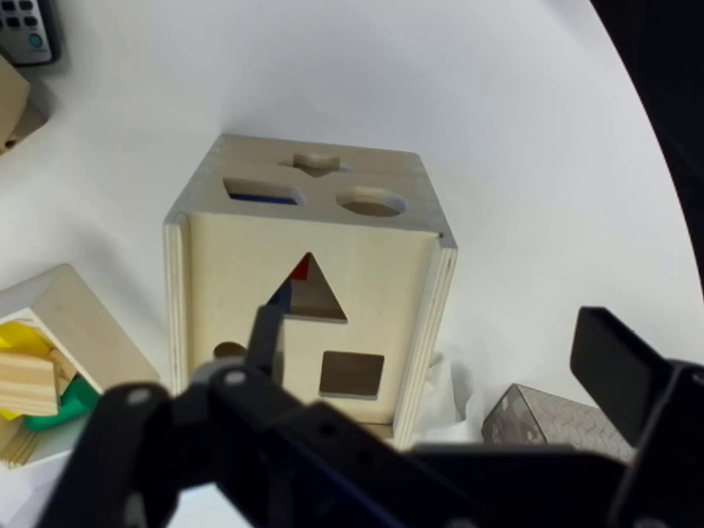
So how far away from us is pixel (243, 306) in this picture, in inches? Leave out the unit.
10.7
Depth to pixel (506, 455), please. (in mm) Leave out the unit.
96
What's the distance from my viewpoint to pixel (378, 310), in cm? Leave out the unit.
28.0
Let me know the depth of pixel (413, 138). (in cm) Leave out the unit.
37.2
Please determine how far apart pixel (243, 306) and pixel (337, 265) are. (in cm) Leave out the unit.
5.3
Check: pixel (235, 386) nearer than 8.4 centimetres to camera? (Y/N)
N
